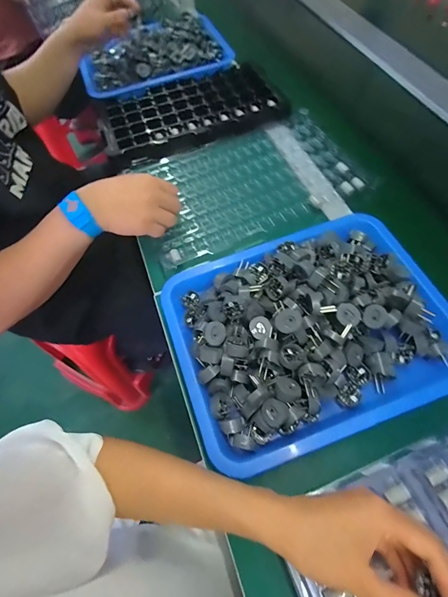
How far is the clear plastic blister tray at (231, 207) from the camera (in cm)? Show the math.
Edges: (160, 262), (345, 202)
Physical span ≈ 32.6 cm
Span in the image = √((345 − 160)² + (262 − 202)²) = 194 px
Focal length ≈ 320 px
Depth = focal length × physical span ÷ span in the image = 320 × 32.6 ÷ 194 = 53.8 cm
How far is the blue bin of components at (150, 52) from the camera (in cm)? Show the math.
Edges: (82, 76), (224, 39)
Physical span ≈ 32.5 cm
Span in the image = √((224 − 82)² + (76 − 39)²) = 147 px
Depth = focal length × physical span ÷ span in the image = 320 × 32.5 ÷ 147 = 70.7 cm
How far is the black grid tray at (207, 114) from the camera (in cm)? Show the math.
Edges: (106, 141), (278, 90)
Physical span ≈ 36.4 cm
Span in the image = √((278 − 106)² + (141 − 90)²) = 179 px
Depth = focal length × physical span ÷ span in the image = 320 × 36.4 ÷ 179 = 65.1 cm
